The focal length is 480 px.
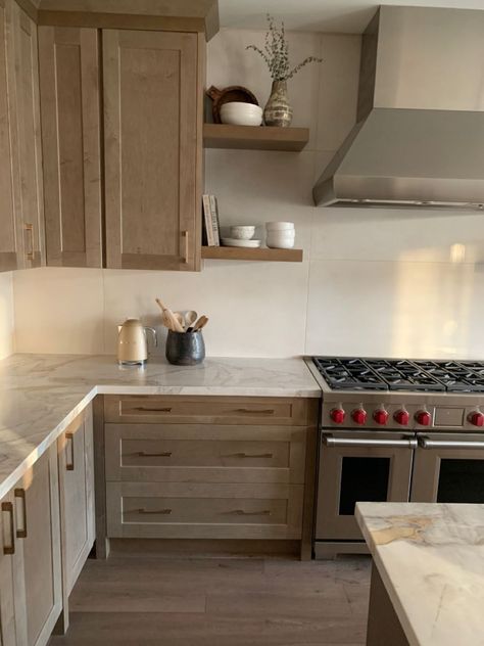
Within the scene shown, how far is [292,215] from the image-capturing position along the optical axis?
8.35 feet

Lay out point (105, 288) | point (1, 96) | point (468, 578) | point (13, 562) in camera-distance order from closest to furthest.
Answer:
1. point (468, 578)
2. point (13, 562)
3. point (1, 96)
4. point (105, 288)

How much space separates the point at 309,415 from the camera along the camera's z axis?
218 centimetres

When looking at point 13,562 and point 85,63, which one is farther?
point 85,63

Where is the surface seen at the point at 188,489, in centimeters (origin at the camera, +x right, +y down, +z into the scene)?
(-25, 76, 221)

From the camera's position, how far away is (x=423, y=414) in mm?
2107

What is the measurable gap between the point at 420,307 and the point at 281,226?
3.04 feet

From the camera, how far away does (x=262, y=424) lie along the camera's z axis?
85.7 inches

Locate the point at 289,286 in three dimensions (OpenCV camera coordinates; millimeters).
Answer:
(258, -197, 2609)

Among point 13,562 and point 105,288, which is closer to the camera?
point 13,562

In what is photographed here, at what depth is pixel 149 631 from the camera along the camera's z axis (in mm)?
1868

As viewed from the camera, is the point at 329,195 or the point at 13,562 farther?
the point at 329,195

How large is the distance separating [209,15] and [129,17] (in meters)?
0.34

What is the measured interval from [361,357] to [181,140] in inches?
57.9

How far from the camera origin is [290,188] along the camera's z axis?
8.27ft

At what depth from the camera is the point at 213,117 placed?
2367 millimetres

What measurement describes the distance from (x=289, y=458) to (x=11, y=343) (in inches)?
62.3

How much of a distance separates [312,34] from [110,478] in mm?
2360

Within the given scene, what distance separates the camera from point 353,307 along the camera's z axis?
2.63 meters

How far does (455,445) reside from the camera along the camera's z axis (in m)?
2.12

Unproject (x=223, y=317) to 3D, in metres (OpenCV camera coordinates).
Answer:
(-0.10, -0.03, 2.62)

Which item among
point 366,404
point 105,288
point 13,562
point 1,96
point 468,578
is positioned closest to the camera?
point 468,578

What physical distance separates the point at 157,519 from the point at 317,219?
1.69 meters
